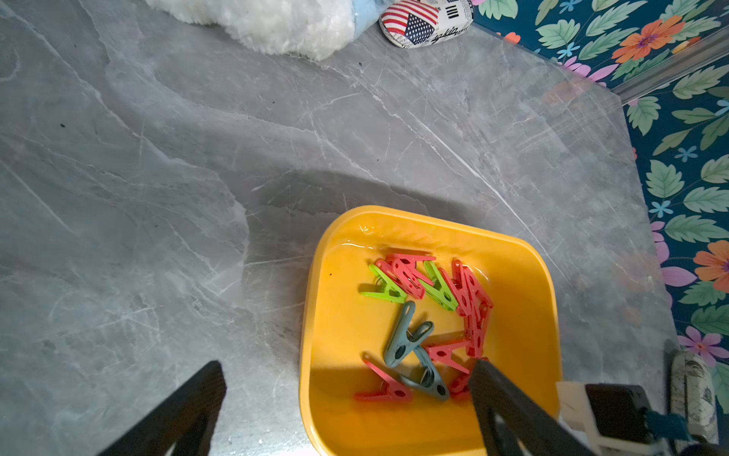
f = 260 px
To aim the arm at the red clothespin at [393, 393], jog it 36 mm to the right and 136 mm down.
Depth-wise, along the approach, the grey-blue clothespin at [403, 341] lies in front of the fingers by 104 mm.
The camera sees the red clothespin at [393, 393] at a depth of 227 mm.
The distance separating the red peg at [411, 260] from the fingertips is 175 mm.
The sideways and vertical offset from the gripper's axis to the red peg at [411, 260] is 59 mm to the right and 55 mm down.
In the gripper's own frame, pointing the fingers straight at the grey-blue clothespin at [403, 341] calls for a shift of 47 mm to the right and 104 mm down.
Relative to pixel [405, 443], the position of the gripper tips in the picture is higher.
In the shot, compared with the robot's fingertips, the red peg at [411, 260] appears higher.
